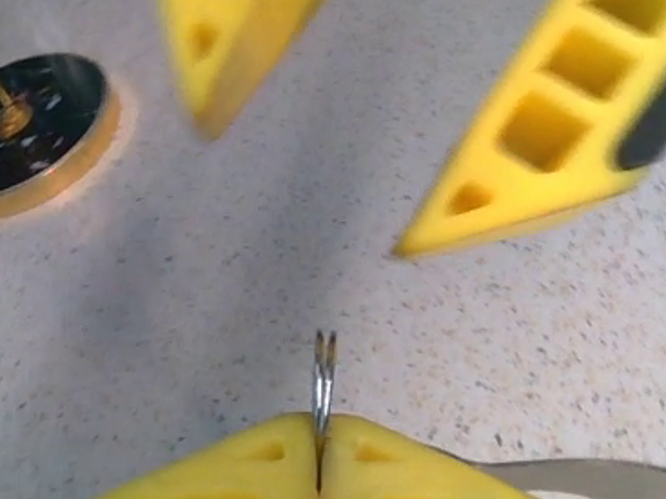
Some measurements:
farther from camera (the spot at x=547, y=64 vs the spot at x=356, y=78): the spot at x=356, y=78
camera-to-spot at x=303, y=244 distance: 0.404 m
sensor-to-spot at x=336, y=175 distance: 0.431 m
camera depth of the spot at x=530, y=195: 0.106 m
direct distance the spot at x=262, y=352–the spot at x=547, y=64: 0.282 m
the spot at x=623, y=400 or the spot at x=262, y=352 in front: the spot at x=623, y=400
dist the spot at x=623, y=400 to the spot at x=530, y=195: 0.243 m
